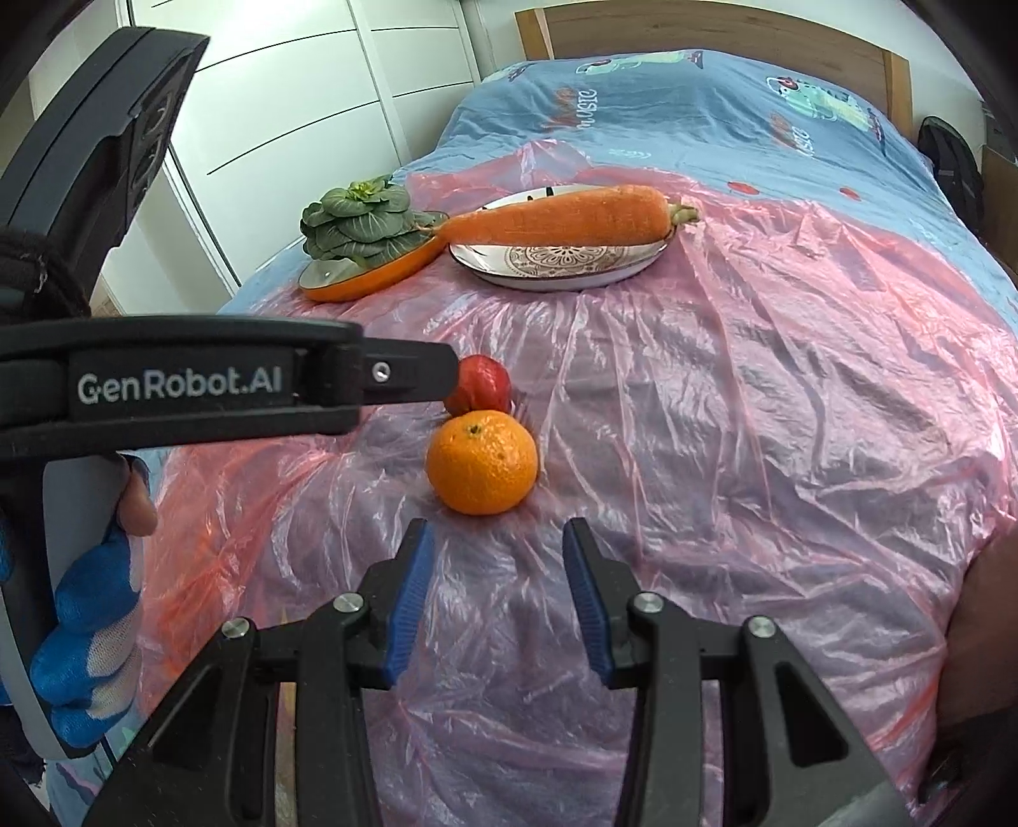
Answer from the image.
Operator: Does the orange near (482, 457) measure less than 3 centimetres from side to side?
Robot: No.
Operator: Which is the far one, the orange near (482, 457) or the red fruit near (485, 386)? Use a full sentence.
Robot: Between the orange near (482, 457) and the red fruit near (485, 386), the object deeper in the scene is the red fruit.
